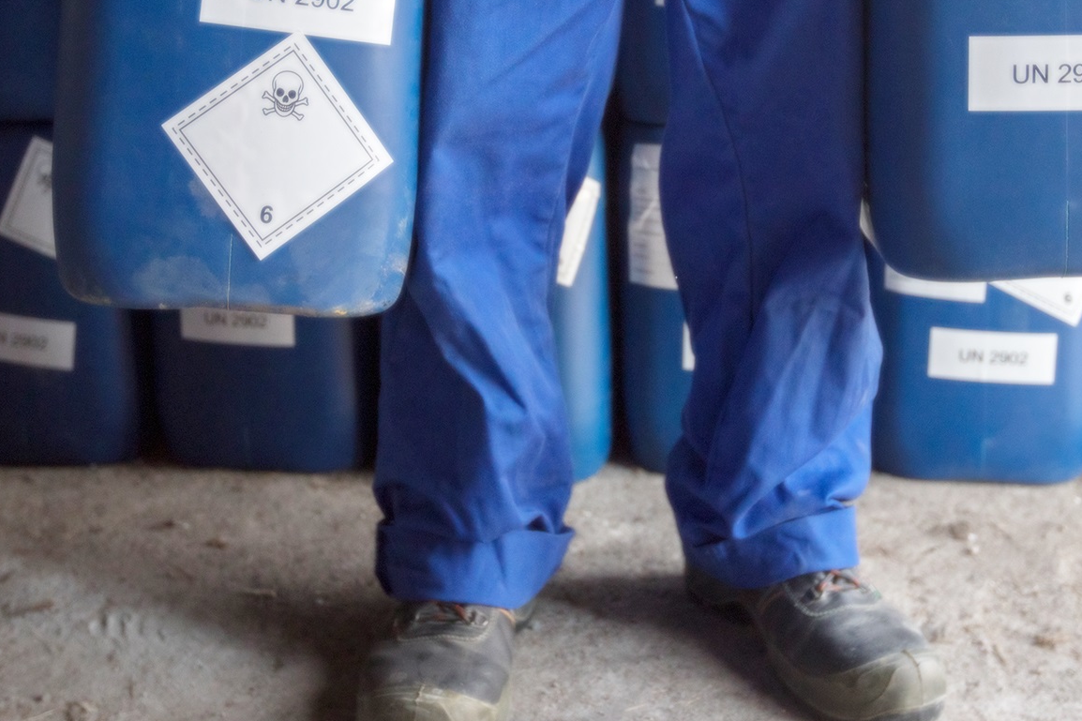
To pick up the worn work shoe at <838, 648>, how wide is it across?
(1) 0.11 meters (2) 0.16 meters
1
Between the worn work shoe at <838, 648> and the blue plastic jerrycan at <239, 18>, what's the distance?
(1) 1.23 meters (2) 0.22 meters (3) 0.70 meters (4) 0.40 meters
3
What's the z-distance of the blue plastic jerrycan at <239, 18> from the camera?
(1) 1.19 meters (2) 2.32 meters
1
